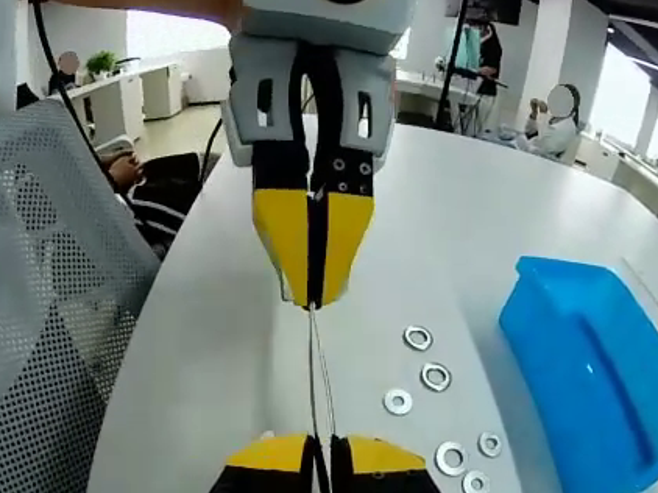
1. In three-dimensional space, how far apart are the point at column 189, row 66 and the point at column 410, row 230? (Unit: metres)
4.456
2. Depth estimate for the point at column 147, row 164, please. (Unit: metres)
0.867
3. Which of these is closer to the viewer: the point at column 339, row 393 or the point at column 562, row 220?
point at column 339, row 393
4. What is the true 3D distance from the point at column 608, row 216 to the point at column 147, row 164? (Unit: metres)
1.174
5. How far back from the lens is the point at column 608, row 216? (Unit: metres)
0.478
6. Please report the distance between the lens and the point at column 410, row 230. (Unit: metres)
0.307
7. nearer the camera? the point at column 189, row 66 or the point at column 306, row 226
point at column 306, row 226
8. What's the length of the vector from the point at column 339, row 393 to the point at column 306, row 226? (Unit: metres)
0.092
